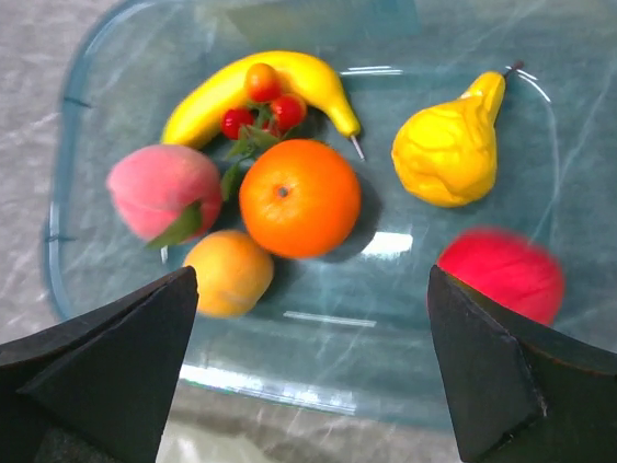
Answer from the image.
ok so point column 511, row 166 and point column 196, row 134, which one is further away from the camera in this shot Point column 196, row 134
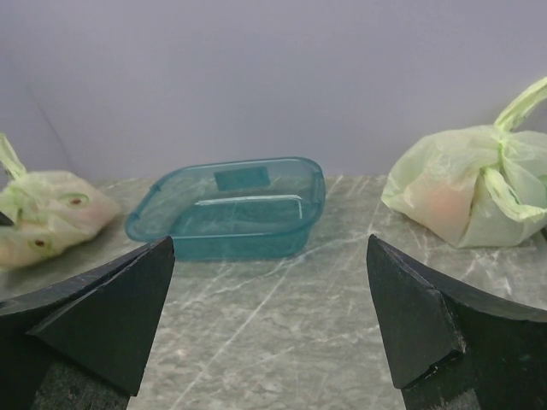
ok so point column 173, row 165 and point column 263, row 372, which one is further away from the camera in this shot Point column 173, row 165
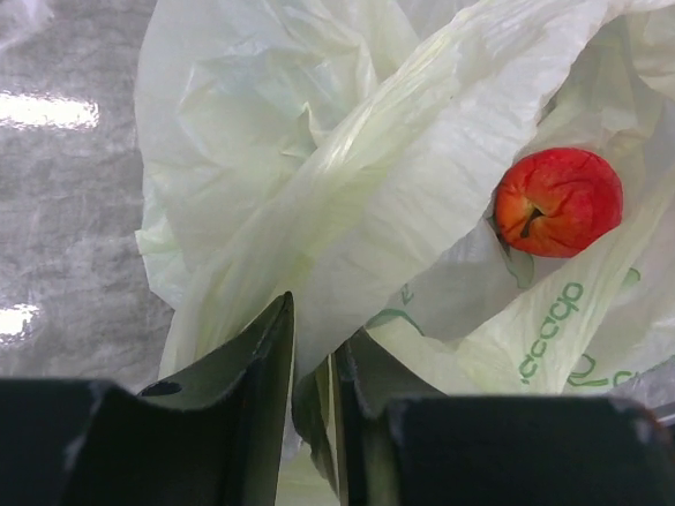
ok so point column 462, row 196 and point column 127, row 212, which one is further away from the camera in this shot Point column 127, row 212
